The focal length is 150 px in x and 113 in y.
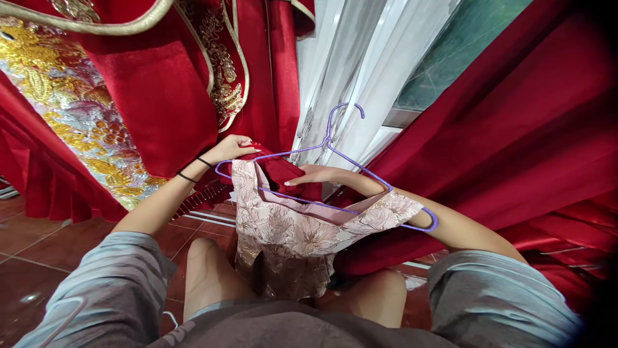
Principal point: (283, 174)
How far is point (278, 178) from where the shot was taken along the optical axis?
1.061 ft

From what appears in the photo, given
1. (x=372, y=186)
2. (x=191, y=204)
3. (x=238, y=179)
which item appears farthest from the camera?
(x=191, y=204)

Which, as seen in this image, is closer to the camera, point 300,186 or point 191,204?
point 300,186

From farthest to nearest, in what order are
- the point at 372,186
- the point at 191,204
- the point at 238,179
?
the point at 191,204 > the point at 238,179 > the point at 372,186

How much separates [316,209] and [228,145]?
0.897ft

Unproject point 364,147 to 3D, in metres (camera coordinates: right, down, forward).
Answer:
(0.296, -0.130, 0.555)

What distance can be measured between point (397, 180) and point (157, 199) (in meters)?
0.588

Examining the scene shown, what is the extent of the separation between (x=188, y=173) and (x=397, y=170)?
55.1 cm

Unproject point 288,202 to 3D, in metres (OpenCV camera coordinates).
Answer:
(0.011, 0.083, 0.345)

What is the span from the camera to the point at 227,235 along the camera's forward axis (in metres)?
1.045

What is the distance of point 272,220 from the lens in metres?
0.344

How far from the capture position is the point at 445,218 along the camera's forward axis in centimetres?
21.6

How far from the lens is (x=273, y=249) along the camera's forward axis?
1.411 feet

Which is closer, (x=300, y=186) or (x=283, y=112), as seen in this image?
(x=300, y=186)

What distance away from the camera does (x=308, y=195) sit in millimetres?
341

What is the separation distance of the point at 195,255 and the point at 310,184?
49.9 cm

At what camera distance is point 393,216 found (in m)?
0.233

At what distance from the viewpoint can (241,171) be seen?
30.6cm

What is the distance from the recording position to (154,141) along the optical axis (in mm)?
219

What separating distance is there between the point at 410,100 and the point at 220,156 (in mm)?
710

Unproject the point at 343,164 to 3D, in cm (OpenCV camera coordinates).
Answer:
(24.4, -5.6, 62.5)

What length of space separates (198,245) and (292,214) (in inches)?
16.61

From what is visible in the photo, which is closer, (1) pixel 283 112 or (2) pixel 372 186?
(2) pixel 372 186
